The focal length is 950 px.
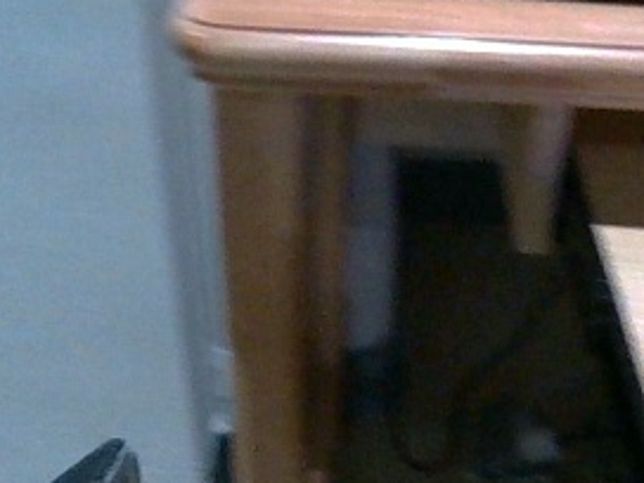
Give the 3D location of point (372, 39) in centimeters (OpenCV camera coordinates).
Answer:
(1.9, -7.4, 35.2)

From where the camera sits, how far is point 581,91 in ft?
1.147

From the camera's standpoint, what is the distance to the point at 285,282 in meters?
0.427

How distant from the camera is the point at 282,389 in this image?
46.8 centimetres

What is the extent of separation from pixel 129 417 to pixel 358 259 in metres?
0.289

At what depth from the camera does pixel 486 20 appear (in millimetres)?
364

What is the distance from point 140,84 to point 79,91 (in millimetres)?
44

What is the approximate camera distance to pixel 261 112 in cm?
37.8

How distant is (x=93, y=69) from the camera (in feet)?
2.282

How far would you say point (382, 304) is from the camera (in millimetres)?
1046

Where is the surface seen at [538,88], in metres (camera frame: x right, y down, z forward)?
(0.081, -0.057, 0.351)

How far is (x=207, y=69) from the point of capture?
358mm

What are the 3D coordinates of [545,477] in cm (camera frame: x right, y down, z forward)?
(26.6, 28.1, 109.4)

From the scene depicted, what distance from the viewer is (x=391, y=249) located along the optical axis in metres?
1.006
